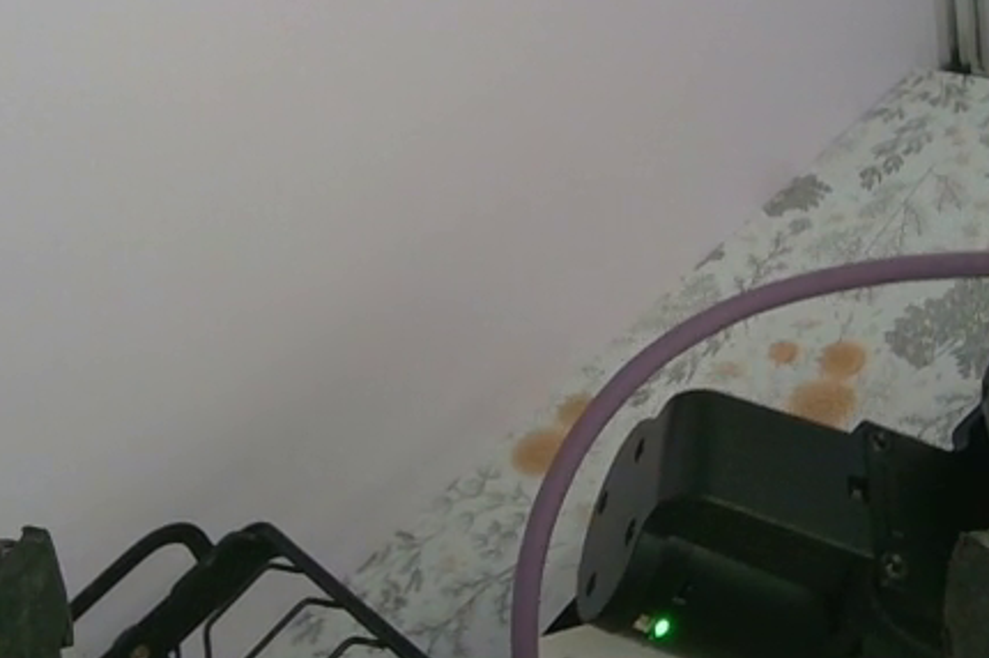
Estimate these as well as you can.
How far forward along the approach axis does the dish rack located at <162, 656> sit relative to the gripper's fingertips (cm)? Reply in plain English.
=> To be level with the dish rack located at <162, 656>, the gripper must still advance 15.3 centimetres.
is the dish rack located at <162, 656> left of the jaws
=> Yes.
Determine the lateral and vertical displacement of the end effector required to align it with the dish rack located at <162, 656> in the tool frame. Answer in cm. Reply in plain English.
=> Aligning the claw with the dish rack located at <162, 656> in the end effector's frame takes 10.4 centimetres left and 18.2 centimetres down.
